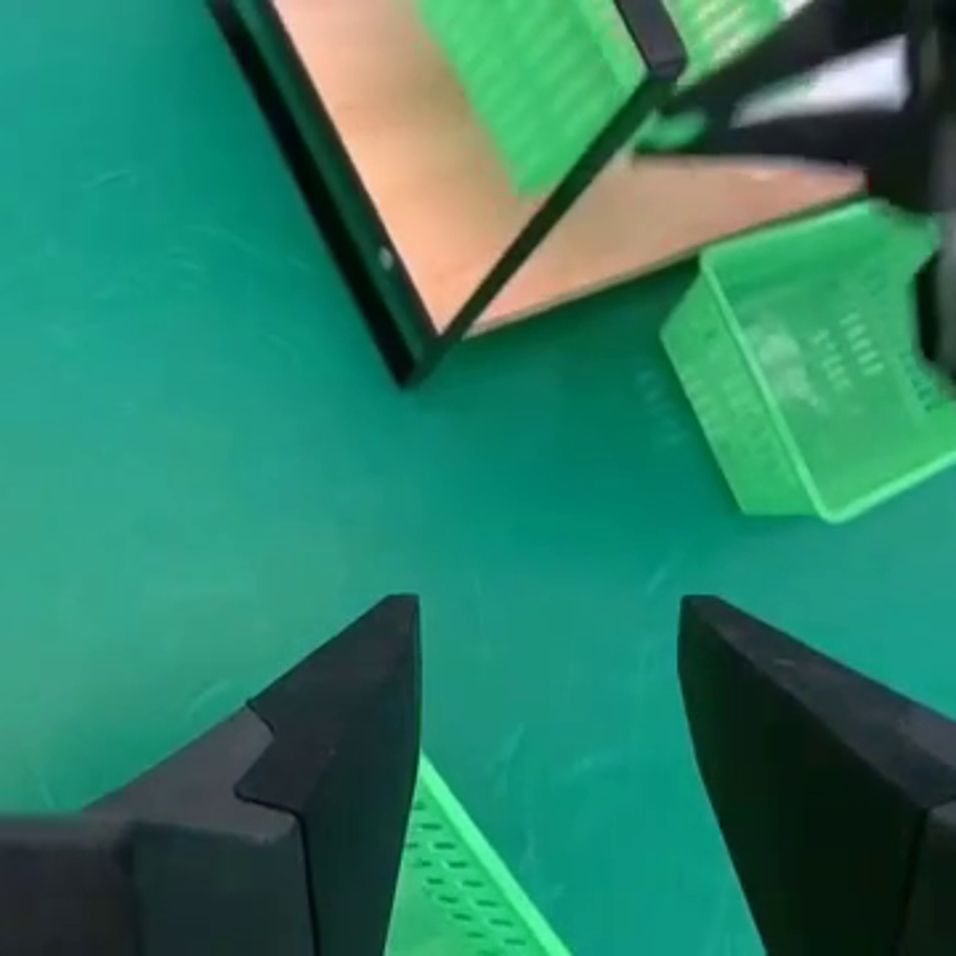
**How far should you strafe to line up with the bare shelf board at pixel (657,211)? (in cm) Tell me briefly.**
5.9 centimetres right.

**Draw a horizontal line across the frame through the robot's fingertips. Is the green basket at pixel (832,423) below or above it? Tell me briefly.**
The green basket at pixel (832,423) appears above the robot's fingertips in the frame.

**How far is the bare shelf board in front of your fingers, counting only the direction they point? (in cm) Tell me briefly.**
The bare shelf board is 24.5 centimetres ahead.

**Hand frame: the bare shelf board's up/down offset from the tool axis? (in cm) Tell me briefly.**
4.2 centimetres up relative to the gripper axis.

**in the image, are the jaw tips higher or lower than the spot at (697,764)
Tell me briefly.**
In the image, the jaw tips appear higher than the spot at (697,764).

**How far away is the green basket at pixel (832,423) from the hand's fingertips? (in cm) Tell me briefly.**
It measures 33.1 centimetres.

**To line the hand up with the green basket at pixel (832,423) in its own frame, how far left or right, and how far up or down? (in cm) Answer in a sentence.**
It's 15.6 centimetres right and 5.3 centimetres down in the gripper's frame.

